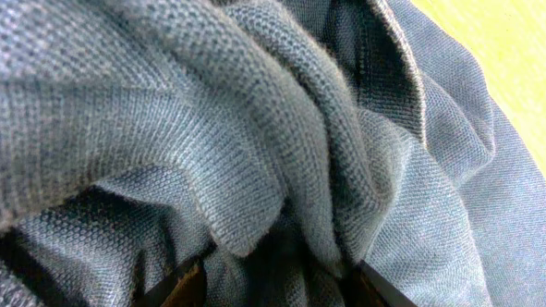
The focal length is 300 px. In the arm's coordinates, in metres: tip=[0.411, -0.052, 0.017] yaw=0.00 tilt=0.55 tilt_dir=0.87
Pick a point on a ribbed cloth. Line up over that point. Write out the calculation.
Ribbed cloth: at (282, 129)
Spot straight below the gripper: (274, 273)
Gap right in the image ≈ -0.008 m (measured in the arm's xy plane; from this camera angle, the point appears right of the landing spot)
Gap up in the image ≈ 0.043 m
Image right, in the arm's axes = (cos(yaw), sin(yaw)) = (cos(0.00), sin(0.00)) = (1.000, 0.000)
Image up, in the arm's axes = (-sin(yaw), cos(yaw)) = (0.000, 1.000)
Move = gap right × image right + gap up × image up = -0.008 × (1.000, 0.000) + 0.043 × (0.000, 1.000) = (-0.008, 0.043) m
New position = tip + move = (0.411, -0.052) + (-0.008, 0.043) = (0.403, -0.009) m
Distance to move = √((-0.008)² + 0.043²) = 0.044 m
Lined up before moving (within 0.02 m)? 0.044 ≥ 0.02, so no
